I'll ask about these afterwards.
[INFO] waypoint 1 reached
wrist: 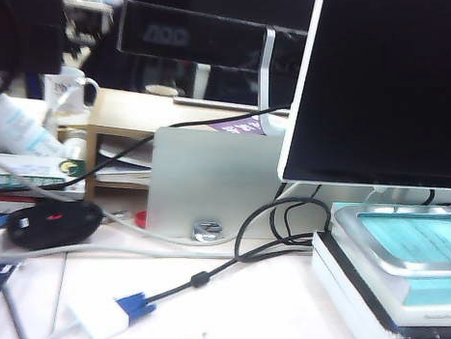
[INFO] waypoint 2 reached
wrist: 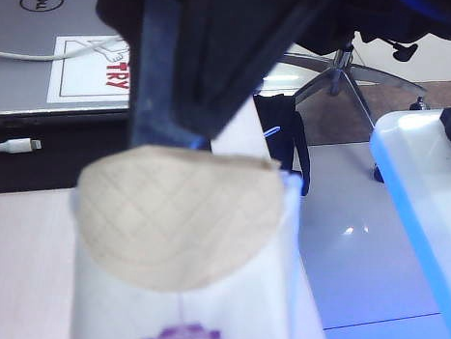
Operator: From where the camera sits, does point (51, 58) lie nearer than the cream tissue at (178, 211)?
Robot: no
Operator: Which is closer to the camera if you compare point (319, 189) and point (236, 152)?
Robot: point (236, 152)
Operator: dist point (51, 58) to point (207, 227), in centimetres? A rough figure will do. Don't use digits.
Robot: thirty-three centimetres
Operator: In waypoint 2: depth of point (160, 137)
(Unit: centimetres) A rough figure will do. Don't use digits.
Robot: eleven centimetres
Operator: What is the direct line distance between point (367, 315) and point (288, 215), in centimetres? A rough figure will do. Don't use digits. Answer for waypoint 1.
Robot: nineteen centimetres
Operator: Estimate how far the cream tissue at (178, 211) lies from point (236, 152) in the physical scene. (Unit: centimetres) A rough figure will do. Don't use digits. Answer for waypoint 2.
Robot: twenty-six centimetres
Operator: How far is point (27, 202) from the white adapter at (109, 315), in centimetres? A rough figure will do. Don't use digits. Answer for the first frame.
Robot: twenty-two centimetres
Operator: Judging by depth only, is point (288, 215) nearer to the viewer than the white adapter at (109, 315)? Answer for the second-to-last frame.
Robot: no
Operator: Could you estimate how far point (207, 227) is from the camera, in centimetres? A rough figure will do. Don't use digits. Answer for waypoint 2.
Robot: nine centimetres
